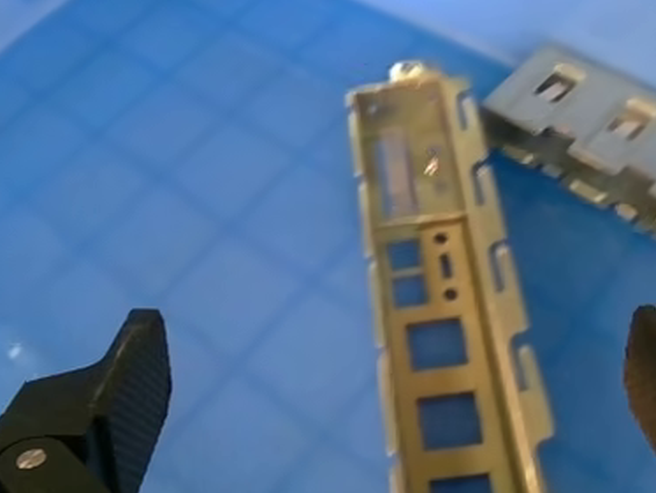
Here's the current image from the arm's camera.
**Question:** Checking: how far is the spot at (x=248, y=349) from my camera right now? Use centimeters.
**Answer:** About 20.6 cm.

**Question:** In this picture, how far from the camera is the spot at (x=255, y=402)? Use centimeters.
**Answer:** The camera is 19.7 cm from the spot at (x=255, y=402).

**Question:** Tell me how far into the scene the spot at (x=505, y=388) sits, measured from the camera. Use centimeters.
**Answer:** Roughly 16.5 cm.

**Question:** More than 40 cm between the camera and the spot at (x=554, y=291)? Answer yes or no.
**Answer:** No

